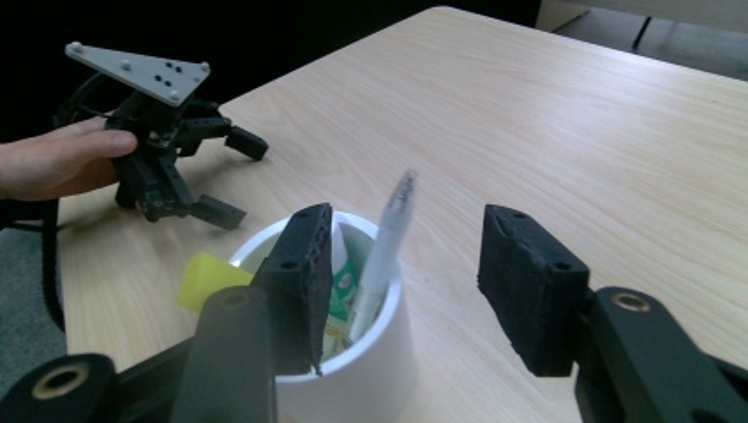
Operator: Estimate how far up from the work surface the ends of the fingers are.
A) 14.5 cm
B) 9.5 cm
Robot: A
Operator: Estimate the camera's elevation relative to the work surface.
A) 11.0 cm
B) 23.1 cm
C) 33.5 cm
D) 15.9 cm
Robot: B
